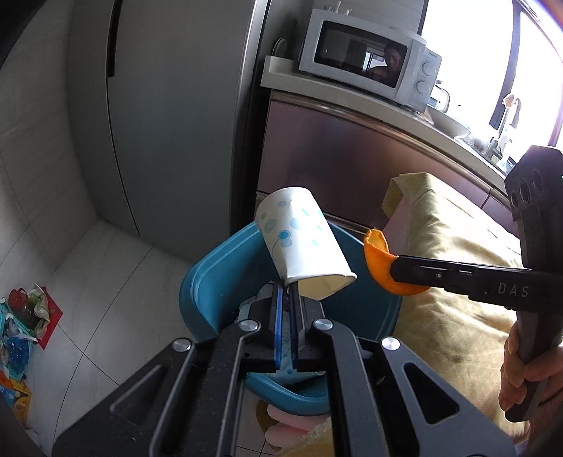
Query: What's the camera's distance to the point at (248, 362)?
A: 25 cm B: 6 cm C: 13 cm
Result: B: 6 cm
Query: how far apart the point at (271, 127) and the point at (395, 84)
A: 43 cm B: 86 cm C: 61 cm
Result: A: 43 cm
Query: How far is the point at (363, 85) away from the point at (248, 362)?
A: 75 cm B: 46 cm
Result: A: 75 cm
